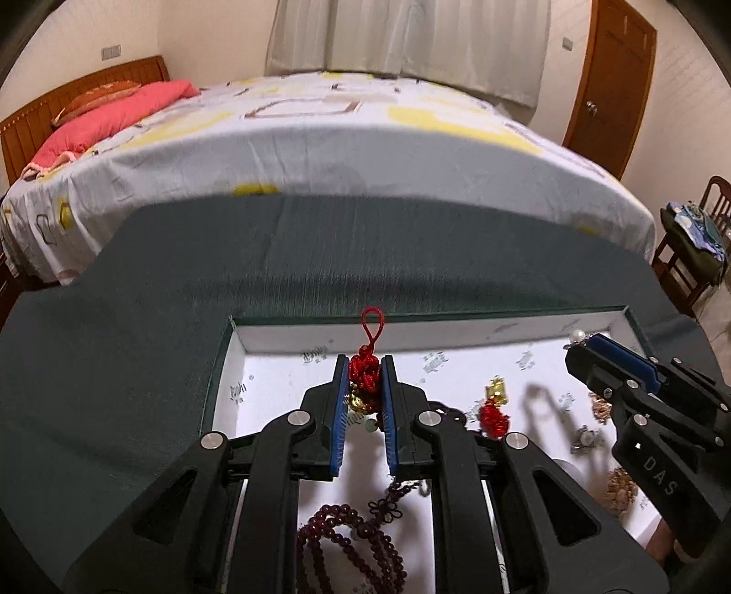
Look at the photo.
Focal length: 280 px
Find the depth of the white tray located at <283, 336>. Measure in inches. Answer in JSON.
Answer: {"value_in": 6.3}
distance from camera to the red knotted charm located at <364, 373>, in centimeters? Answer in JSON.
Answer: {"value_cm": 11.3}
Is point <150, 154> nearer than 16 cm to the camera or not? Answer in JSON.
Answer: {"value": false}
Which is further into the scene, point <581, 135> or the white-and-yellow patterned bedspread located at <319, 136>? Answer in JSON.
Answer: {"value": "point <581, 135>"}
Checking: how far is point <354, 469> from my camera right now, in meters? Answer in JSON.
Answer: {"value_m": 0.127}
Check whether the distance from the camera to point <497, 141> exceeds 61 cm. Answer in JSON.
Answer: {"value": false}
